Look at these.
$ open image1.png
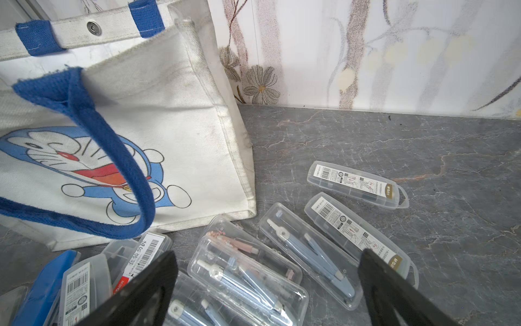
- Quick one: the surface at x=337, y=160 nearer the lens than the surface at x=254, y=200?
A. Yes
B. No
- B. No
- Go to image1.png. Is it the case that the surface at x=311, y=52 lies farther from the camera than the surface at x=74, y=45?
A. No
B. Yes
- B. Yes
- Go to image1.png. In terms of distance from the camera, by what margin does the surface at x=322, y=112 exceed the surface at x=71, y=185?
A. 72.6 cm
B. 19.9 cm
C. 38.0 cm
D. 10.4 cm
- B. 19.9 cm
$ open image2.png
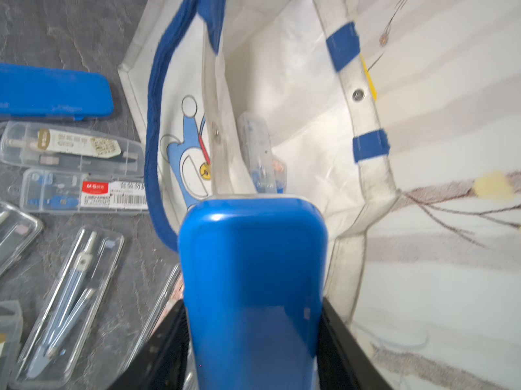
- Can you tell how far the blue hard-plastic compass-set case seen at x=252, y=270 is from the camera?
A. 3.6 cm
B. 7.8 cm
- B. 7.8 cm
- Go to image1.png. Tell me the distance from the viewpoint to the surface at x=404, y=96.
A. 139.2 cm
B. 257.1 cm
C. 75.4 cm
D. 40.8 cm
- D. 40.8 cm
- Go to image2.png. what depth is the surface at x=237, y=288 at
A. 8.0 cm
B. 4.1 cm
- A. 8.0 cm
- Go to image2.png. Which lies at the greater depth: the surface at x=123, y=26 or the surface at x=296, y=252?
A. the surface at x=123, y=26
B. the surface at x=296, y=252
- A. the surface at x=123, y=26
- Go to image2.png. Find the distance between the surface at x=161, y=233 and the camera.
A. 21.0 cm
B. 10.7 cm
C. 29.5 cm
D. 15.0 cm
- A. 21.0 cm
